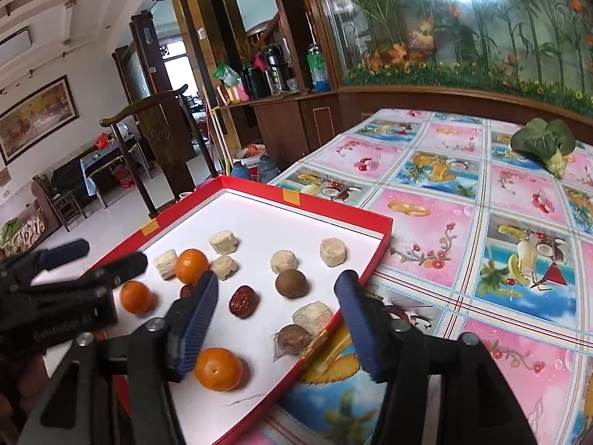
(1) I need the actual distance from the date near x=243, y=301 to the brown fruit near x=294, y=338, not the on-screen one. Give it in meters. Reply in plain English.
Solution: Roughly 0.058 m.
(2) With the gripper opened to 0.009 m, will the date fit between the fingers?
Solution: no
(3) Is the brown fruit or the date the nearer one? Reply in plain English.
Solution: The brown fruit.
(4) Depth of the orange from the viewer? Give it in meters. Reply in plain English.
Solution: I'd say 0.131 m.
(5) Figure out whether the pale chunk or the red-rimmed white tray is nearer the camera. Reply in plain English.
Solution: Should be the pale chunk.
